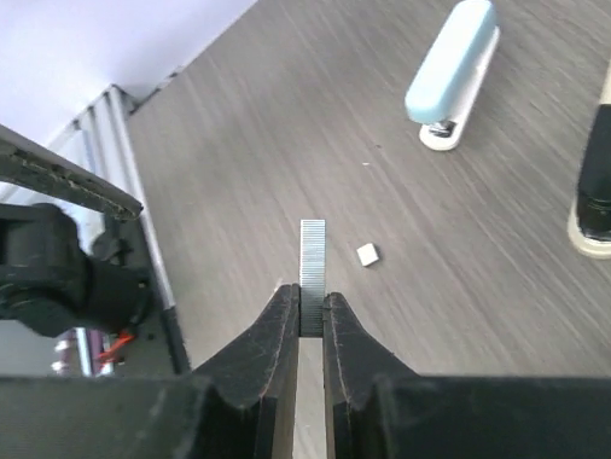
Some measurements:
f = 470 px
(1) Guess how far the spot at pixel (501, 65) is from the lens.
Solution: 346 millimeters
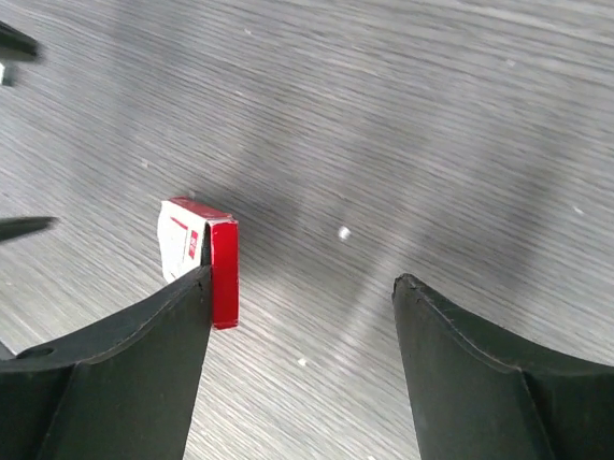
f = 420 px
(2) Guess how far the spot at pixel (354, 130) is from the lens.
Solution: 164 millimeters
